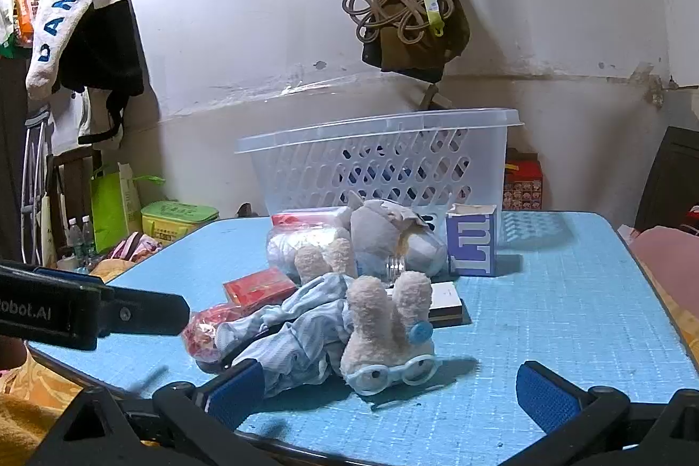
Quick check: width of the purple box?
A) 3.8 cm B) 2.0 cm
A) 3.8 cm
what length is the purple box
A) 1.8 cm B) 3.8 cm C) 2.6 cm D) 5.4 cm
D) 5.4 cm
